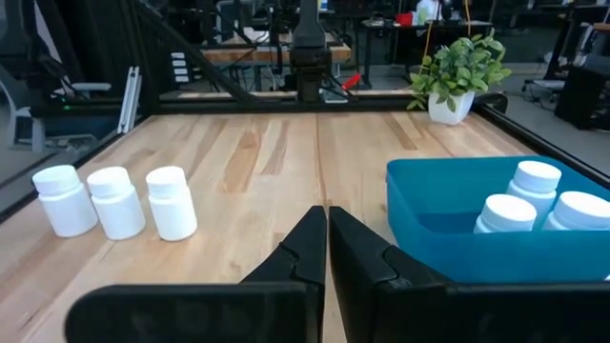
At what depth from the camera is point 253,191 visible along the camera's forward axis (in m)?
0.416

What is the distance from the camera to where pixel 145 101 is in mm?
692

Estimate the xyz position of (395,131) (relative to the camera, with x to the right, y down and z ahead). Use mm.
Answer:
(177, -73, 600)

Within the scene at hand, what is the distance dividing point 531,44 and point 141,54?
511.1 centimetres

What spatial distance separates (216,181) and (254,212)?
98 millimetres

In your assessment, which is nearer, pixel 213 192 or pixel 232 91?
pixel 213 192

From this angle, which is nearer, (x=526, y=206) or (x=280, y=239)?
(x=526, y=206)

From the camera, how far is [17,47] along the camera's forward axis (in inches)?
25.10

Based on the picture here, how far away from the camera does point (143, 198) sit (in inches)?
15.87

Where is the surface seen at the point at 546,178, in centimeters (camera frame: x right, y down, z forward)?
(22.6, 0.9, 28.5)

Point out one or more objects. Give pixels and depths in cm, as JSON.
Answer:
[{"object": "basket", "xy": [457, 252], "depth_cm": 24.5}]

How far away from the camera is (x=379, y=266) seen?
0.210ft

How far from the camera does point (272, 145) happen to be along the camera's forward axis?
0.551 metres

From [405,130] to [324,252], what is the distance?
57.3 cm

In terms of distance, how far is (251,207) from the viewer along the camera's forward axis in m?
0.385

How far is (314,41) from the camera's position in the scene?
24.75 inches

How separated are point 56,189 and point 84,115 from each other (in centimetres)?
51.2

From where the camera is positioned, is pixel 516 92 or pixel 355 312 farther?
pixel 516 92
